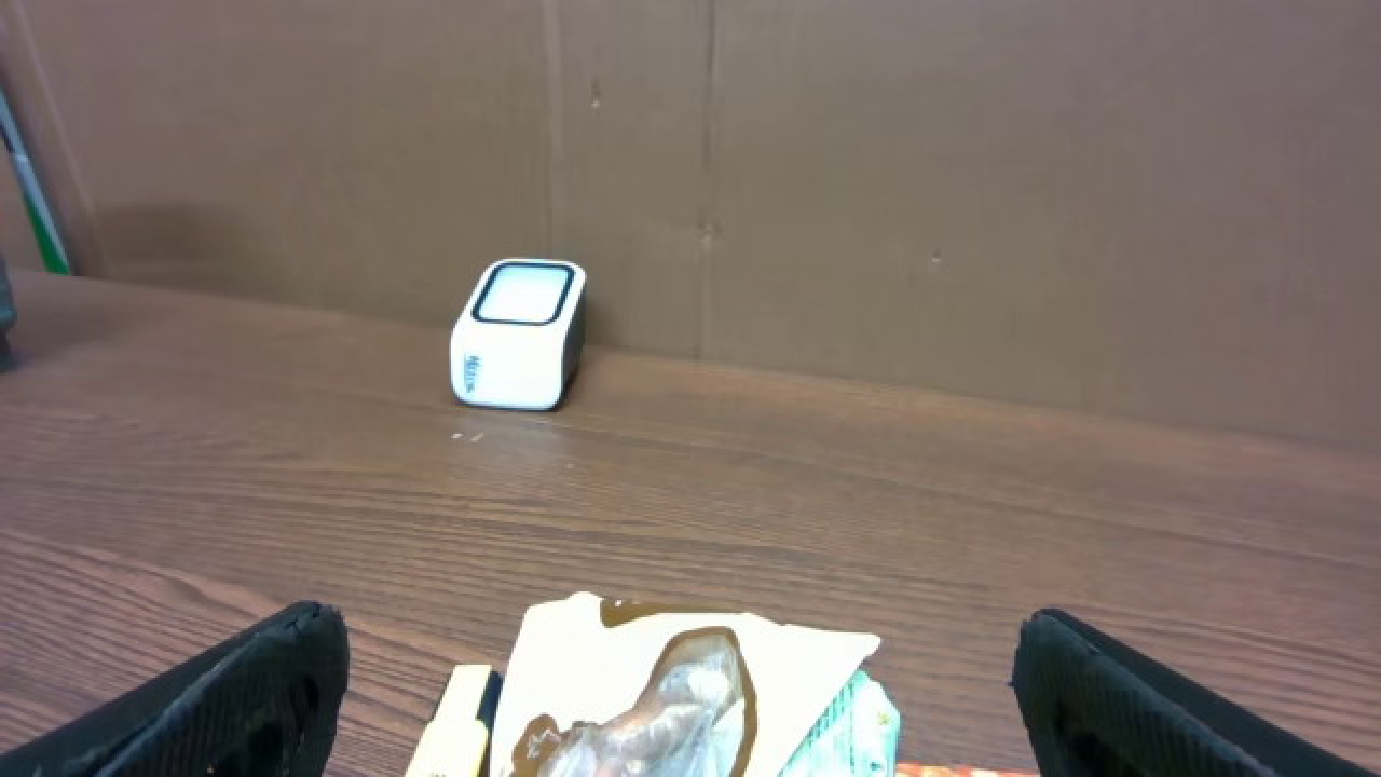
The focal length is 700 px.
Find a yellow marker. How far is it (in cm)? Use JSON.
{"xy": [458, 724], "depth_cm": 26.3}
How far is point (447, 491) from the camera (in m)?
0.443
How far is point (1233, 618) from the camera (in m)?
0.352
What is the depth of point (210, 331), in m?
0.684
